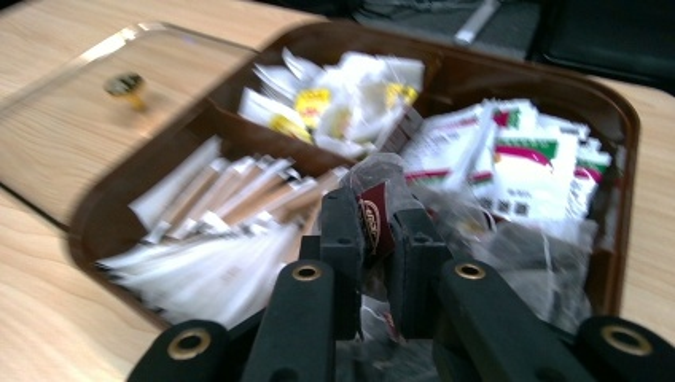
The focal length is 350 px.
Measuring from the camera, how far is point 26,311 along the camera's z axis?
0.711 ft

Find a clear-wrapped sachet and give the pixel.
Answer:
(373, 214)

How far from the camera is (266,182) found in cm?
21.9

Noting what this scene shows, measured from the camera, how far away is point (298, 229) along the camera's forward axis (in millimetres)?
179

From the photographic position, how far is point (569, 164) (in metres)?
0.198

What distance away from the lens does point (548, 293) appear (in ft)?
0.473

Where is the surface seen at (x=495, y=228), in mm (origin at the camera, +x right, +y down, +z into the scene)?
(78, 19, 170)

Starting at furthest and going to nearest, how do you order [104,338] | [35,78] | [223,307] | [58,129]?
1. [35,78]
2. [58,129]
3. [104,338]
4. [223,307]

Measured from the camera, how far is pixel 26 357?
0.655 ft

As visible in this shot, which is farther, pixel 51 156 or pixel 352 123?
pixel 51 156

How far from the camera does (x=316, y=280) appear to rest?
0.068m

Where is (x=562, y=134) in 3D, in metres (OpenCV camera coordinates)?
(0.136, -0.034, 0.208)

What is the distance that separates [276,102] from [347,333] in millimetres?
203

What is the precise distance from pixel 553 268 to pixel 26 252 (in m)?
0.330

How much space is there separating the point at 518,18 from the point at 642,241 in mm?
1776

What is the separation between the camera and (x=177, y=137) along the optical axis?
22.7 cm

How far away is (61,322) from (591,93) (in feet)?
1.190

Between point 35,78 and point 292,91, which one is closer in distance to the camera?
point 292,91
